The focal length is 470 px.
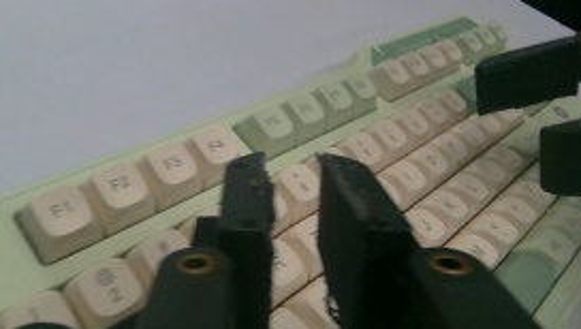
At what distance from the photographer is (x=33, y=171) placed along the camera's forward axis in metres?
0.17

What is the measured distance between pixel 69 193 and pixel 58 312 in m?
0.04

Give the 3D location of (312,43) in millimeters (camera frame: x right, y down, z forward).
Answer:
(14, -79, 312)

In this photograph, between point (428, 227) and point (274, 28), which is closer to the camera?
point (428, 227)

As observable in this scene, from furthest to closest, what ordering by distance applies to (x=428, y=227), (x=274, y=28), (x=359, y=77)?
(x=274, y=28)
(x=359, y=77)
(x=428, y=227)

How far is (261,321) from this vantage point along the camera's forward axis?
8.1 cm

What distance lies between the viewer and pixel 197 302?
0.06 metres

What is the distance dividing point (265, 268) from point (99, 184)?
0.08m

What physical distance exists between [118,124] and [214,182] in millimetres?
75

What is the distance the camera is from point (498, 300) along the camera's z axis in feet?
0.22

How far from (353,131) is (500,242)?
2.86 inches

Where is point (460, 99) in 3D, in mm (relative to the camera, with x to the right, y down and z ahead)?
(84, -32, 243)

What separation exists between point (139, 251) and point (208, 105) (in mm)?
124

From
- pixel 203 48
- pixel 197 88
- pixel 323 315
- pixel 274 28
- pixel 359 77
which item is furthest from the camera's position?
pixel 274 28

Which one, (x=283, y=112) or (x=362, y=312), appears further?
(x=283, y=112)

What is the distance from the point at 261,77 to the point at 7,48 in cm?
13.3

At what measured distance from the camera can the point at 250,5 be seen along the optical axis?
325mm

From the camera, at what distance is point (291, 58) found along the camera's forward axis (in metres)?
0.29

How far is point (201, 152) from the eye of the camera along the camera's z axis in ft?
0.51

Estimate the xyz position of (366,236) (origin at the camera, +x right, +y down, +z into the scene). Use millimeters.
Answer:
(12, 12, 79)

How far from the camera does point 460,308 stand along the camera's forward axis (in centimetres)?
6.5

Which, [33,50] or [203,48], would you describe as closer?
[33,50]

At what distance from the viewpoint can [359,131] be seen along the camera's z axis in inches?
8.05
